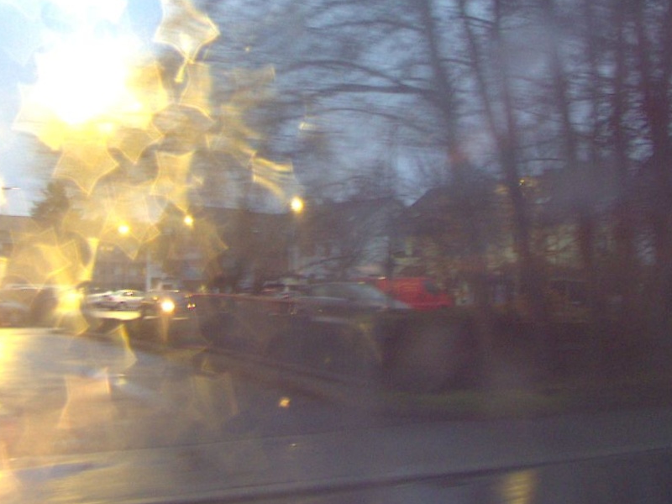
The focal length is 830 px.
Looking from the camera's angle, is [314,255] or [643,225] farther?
[314,255]

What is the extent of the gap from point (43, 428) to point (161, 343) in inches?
308

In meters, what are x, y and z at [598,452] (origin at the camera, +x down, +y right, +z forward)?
(1.92, 2.57, 8.53)

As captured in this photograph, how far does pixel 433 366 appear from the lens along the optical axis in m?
18.1

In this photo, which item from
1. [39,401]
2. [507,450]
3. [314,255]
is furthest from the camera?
[314,255]

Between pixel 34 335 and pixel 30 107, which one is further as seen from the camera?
pixel 34 335

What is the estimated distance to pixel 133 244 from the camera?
1989 centimetres

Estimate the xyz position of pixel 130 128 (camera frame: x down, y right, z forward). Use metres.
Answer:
(-2.27, -3.96, 15.65)

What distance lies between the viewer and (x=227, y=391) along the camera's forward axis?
1094 centimetres

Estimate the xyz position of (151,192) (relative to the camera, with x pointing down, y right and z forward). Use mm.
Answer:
(-1208, -3899, 17145)

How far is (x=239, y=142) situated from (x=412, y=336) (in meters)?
8.42

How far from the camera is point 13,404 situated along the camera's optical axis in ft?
30.5

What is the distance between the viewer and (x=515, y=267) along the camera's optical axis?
14.6 metres

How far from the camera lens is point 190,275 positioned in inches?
630

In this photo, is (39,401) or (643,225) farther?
(643,225)

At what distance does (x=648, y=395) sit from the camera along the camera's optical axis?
39.0 feet

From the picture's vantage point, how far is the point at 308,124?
11590 mm

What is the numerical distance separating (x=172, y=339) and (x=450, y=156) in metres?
6.56

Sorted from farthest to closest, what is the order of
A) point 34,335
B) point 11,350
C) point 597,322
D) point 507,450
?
point 34,335, point 597,322, point 11,350, point 507,450

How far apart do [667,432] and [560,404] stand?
5.51 ft

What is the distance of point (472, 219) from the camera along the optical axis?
576 inches

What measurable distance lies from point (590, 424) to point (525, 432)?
0.94 m

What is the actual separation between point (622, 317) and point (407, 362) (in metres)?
4.41
